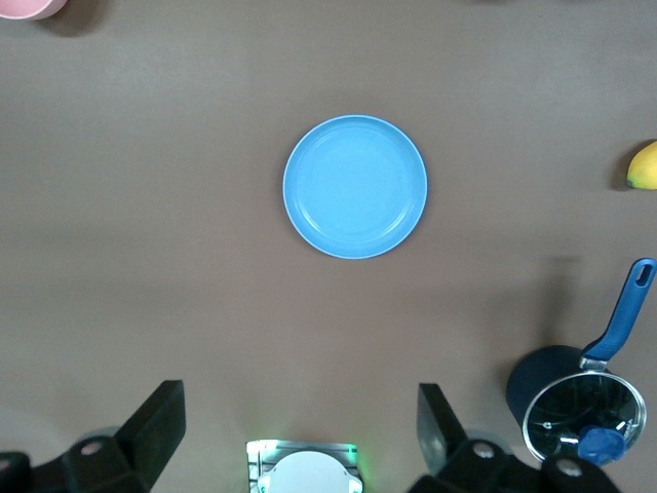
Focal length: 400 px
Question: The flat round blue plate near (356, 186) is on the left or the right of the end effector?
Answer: right

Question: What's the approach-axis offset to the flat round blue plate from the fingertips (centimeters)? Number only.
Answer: 40.6

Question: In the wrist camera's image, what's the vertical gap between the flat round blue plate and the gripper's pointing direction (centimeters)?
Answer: up 10.0

